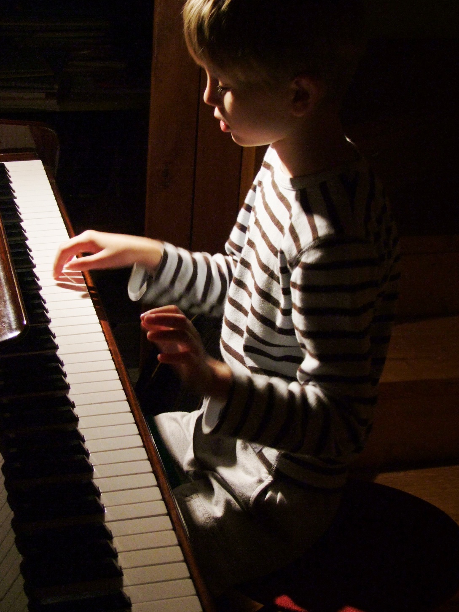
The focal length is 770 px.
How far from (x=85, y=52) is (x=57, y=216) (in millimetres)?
852

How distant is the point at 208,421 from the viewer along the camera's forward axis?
969mm

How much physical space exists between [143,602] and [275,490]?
35 centimetres

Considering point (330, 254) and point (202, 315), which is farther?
point (202, 315)

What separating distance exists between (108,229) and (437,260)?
1.01 meters

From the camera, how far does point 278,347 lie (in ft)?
3.71

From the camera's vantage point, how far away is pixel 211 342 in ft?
4.84

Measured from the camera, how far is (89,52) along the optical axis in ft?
7.21

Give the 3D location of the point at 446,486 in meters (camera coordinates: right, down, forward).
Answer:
(0.56, 0.47, 1.98)

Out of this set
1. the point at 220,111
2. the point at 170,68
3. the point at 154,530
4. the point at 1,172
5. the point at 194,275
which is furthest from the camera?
the point at 170,68

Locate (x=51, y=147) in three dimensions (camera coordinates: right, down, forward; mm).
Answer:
(-399, -355, 1729)

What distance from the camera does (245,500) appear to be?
113 centimetres

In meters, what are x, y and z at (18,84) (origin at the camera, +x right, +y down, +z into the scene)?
(-0.57, -0.60, 2.09)

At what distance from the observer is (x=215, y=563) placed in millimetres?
1110

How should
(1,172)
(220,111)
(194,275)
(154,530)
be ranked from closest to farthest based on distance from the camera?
(154,530) → (220,111) → (194,275) → (1,172)

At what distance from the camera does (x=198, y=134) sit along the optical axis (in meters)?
2.01

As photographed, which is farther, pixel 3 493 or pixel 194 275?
pixel 194 275

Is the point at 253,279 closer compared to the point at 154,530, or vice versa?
the point at 154,530

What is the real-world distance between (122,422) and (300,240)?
36 cm

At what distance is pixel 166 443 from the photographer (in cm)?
136

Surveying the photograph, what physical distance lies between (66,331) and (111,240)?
0.19 m

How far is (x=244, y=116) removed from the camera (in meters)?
1.04

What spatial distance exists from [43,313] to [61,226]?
32cm
